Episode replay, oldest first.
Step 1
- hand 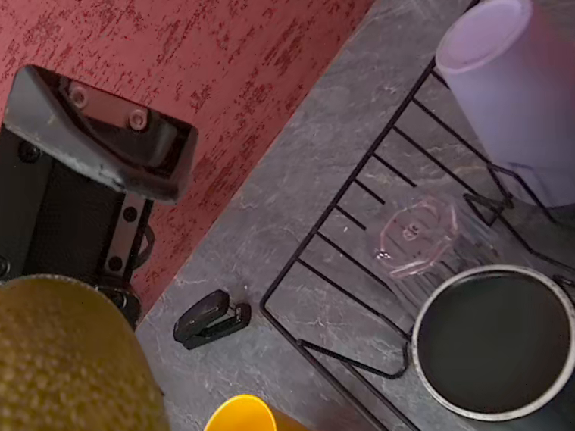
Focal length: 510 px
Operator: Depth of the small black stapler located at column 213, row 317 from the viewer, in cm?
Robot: Somewhere near 59.0 cm.
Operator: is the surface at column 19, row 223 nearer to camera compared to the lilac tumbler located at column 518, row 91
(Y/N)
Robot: Y
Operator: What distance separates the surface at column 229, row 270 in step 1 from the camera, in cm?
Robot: Close to 68.1 cm.
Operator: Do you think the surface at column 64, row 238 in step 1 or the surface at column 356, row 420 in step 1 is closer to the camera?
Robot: The surface at column 64, row 238 in step 1, it seems.
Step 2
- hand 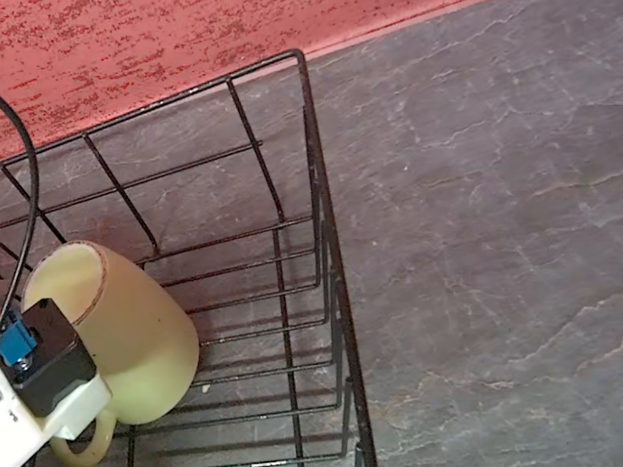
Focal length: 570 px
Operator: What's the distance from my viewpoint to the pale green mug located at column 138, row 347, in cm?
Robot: 31.5 cm.
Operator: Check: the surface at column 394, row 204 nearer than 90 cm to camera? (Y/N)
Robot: Y
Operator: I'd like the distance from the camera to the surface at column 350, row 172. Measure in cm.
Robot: Estimated at 45.9 cm.
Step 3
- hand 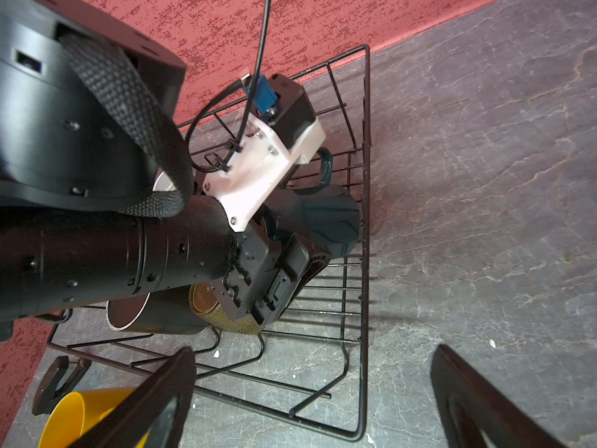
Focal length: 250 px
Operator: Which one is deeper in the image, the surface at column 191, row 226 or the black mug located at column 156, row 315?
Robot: It's the black mug located at column 156, row 315.
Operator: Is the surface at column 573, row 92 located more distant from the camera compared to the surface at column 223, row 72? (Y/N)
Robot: N
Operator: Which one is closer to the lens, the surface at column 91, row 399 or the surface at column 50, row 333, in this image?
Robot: It's the surface at column 91, row 399.
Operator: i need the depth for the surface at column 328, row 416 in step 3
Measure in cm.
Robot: 26.1 cm from the camera.
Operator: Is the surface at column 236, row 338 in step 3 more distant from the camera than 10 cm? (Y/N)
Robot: Y
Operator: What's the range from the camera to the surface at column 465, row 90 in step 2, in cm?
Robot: 47.3 cm from the camera.
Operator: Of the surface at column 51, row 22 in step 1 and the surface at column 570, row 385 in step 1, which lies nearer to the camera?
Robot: The surface at column 570, row 385 in step 1, by the look of it.
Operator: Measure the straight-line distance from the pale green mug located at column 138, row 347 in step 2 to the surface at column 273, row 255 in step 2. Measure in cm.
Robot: It comes to 14.7 cm.
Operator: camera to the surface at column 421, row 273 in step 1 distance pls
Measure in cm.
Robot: Close to 35.6 cm.
